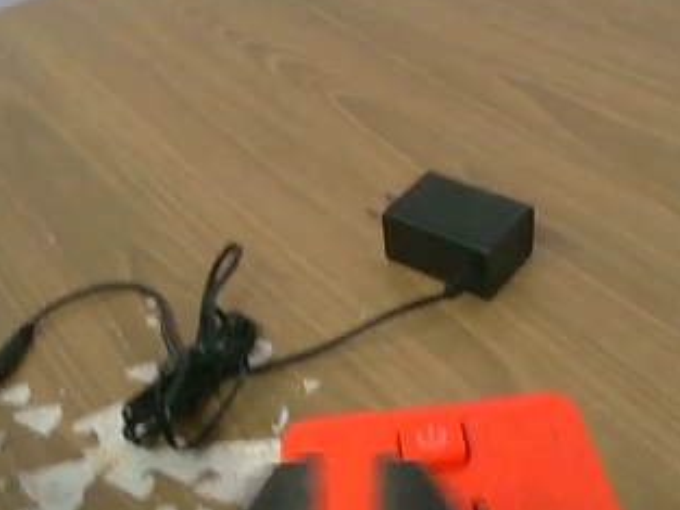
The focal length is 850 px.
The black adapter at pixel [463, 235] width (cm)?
3.8
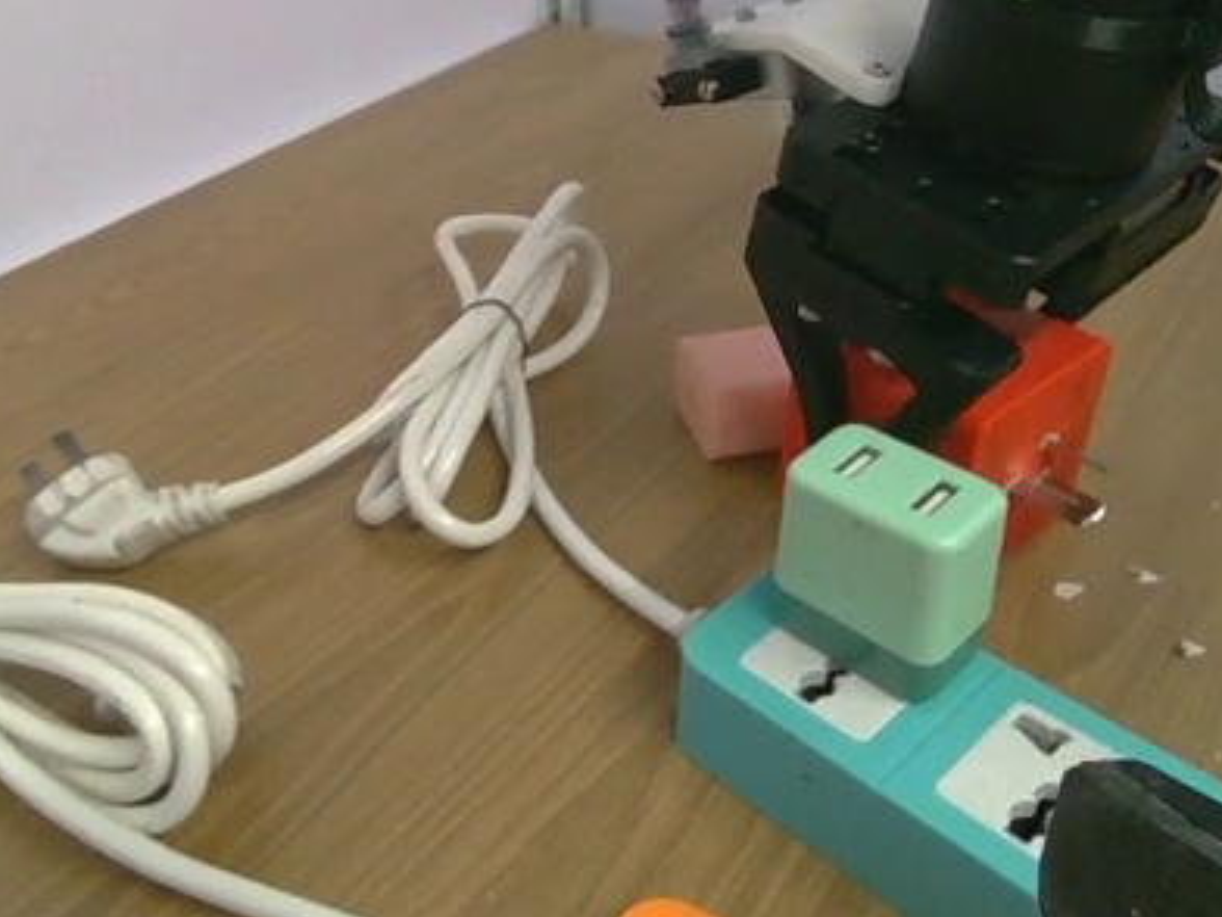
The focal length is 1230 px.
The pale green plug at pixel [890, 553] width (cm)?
4.7
